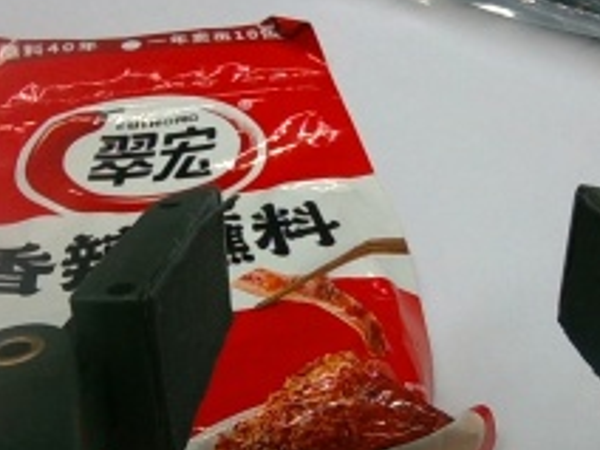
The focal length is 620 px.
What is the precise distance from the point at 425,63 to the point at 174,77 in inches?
4.28

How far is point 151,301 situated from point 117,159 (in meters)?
0.160

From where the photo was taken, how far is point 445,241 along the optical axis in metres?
0.200

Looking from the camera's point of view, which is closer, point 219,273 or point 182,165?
point 219,273

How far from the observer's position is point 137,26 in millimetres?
297

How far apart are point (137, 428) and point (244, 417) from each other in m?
0.056

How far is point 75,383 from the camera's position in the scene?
0.229ft

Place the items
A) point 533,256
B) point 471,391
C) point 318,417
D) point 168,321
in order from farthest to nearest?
point 533,256 → point 471,391 → point 318,417 → point 168,321

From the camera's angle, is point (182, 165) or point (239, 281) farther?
point (182, 165)

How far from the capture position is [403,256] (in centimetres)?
19.1

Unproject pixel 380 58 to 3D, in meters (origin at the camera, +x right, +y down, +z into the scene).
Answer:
(0.037, -0.075, 0.278)

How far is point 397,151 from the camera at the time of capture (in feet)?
0.762

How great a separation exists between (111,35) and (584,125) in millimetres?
211

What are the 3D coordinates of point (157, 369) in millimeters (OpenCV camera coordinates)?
(-18, 18, 79)

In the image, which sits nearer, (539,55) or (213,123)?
(213,123)

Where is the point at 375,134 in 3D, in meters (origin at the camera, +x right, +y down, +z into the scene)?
(0.030, -0.035, 0.240)

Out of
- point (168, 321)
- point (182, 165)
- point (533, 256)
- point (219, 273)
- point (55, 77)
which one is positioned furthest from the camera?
point (55, 77)

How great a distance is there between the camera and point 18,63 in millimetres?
259

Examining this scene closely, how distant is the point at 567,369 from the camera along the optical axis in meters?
0.165

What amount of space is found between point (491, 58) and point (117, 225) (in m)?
0.180

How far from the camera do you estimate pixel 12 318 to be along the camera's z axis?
0.168 meters

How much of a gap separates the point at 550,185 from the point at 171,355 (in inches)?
6.96

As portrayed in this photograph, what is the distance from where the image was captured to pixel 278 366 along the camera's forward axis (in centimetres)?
14.5
